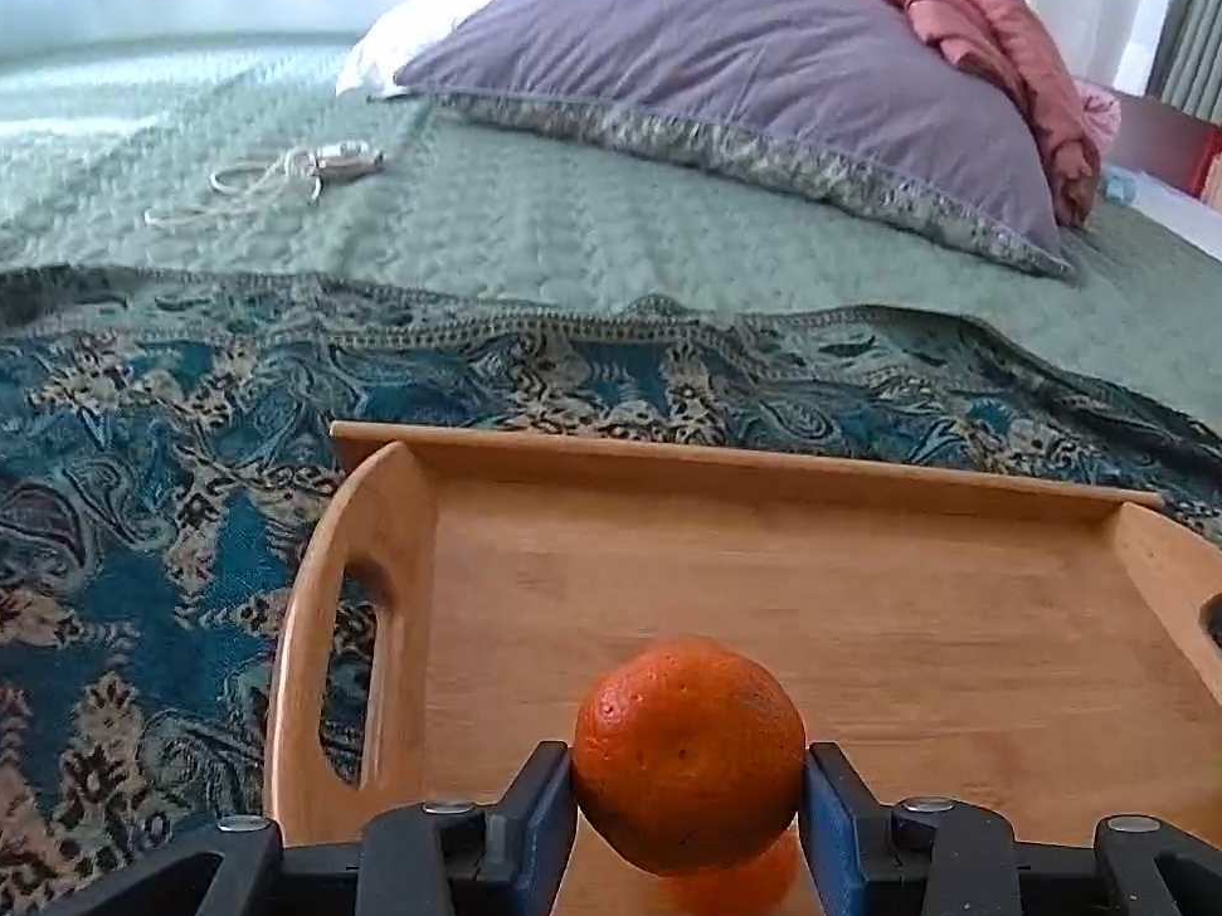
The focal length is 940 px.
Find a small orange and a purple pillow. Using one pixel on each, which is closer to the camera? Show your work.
Small orange: pixel (687, 740), depth ≈ 13.7 cm
Purple pillow: pixel (673, 40), depth ≈ 81.2 cm
Depths: 13.7 < 81.2
Answer: small orange
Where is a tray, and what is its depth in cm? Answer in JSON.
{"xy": [1002, 643], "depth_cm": 33.3}
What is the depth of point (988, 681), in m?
0.315
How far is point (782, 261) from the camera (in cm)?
67.8
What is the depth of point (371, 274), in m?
0.516
